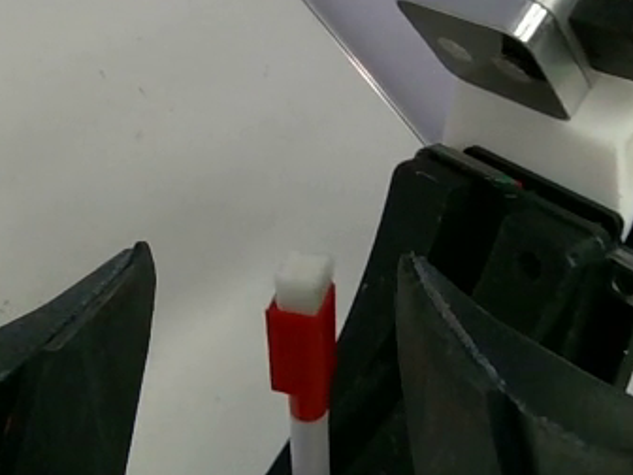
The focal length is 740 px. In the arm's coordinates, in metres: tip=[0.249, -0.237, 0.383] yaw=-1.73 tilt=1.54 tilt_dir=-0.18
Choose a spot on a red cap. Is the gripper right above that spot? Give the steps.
Red cap: pixel (300, 336)
Spot straight below the gripper: (275, 267)
Gap right in the image ≈ 0.010 m
Gap up in the image ≈ -0.011 m
Image right, in the arm's axes = (cos(yaw), sin(yaw)) = (cos(-1.73), sin(-1.73)) = (-0.159, -0.987)
Image up, in the arm's axes = (-sin(yaw), cos(yaw)) = (0.987, -0.159)
Move = gap right · image right + gap up · image up = 0.010 · (-0.159, -0.987) + (-0.011) · (0.987, -0.159) = (-0.012, -0.008) m
Target = tip + move = (0.249, -0.237) + (-0.012, -0.008) = (0.237, -0.245) m
Length of the move = √((-0.012)² + (-0.008)²) = 0.014 m
Lined up (within 0.02 m)? 0.014 < 0.02, so yes
